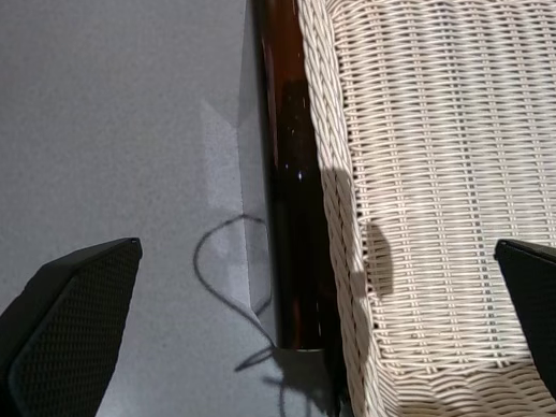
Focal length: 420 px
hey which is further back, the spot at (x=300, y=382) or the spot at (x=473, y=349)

spot at (x=300, y=382)

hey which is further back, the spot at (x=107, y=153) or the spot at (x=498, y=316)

spot at (x=107, y=153)

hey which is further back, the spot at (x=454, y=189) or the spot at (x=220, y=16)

spot at (x=220, y=16)

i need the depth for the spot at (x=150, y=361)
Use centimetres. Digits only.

61.2

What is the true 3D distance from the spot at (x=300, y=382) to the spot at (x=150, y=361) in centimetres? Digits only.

22.0

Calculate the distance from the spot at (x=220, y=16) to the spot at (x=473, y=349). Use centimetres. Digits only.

56.7

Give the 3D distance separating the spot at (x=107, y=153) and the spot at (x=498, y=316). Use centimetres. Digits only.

55.1

